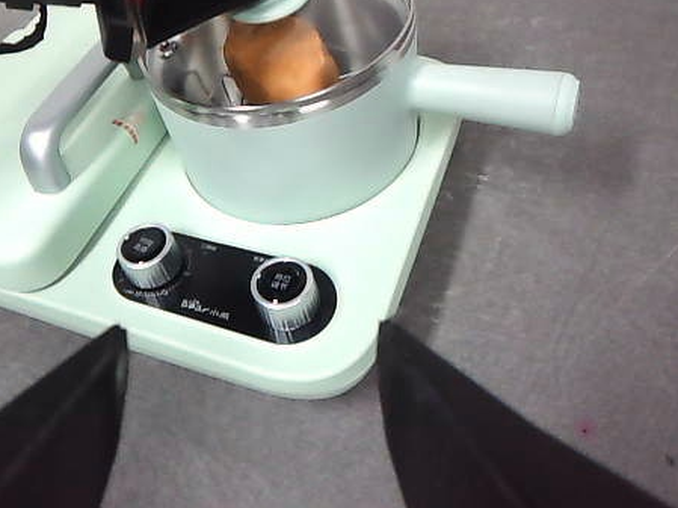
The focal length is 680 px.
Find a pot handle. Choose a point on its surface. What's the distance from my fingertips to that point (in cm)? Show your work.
Where the fingertips would meet: at (253, 345), depth: about 12.3 cm
Pot handle: at (529, 100), depth: about 33.9 cm
Ahead = object depth - fingertip depth = 33.9 - 12.3 = 21.6 cm
Right of the fingertips: about 13.9 cm
Down from the fingertips: about -7.0 cm
Total distance = sqrt(ahead^2 + right^2 + down^2) = sqrt(21.6^2 + 13.9^2 + (-7.0)^2) = 26.6 cm
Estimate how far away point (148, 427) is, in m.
0.39
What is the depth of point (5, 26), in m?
0.74
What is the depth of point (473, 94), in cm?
35.4
